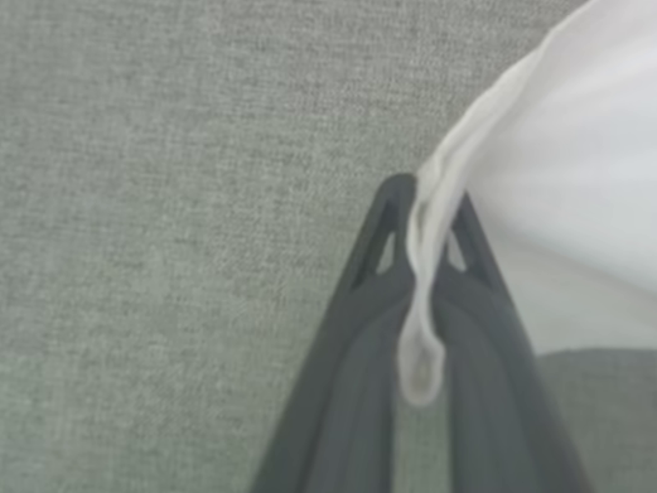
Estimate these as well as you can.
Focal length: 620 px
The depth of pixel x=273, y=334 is 145 mm.
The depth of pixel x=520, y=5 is 136 mm.
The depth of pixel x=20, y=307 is 158 mm.
